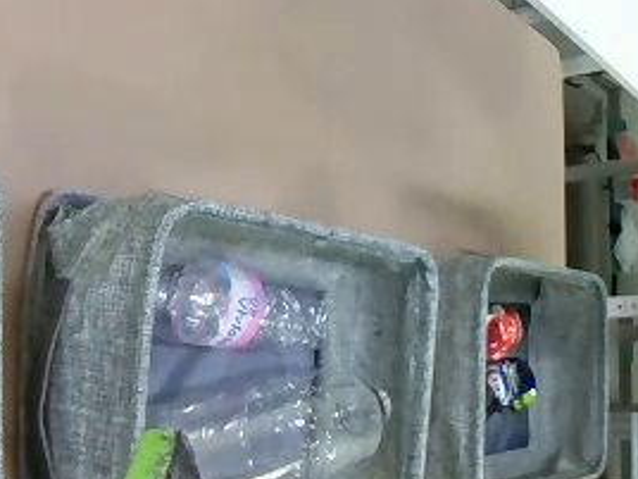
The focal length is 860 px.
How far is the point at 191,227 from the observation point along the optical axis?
49.7 cm

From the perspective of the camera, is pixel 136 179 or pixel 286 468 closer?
pixel 136 179

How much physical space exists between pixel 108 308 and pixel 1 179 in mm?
114

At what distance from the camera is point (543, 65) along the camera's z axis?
1055 mm

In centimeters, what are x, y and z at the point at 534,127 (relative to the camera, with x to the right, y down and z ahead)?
(26.0, -13.5, 101.6)

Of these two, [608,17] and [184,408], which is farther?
[608,17]

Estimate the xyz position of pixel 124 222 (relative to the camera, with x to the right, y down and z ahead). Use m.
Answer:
(-0.101, -0.008, 0.440)

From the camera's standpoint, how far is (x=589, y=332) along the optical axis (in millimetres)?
925

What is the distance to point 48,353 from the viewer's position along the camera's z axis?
17.20 inches

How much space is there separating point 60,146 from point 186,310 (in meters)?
0.125

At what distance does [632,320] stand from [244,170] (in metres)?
1.582

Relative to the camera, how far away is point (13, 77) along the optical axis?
1.577 feet

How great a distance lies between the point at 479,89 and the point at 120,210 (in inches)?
22.03

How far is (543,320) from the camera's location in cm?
94.3

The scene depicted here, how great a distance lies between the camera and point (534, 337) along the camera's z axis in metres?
0.937

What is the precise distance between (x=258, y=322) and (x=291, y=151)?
169 mm

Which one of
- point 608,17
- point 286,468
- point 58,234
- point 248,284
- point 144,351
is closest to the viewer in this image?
point 144,351

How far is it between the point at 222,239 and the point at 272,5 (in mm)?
222

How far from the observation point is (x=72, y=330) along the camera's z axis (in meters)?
0.429

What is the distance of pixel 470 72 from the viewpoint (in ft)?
2.951

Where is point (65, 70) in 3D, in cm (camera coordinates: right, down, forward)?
(-15.7, -10.2, 51.1)

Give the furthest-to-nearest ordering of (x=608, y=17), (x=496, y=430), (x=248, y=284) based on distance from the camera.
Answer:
(x=608, y=17), (x=496, y=430), (x=248, y=284)
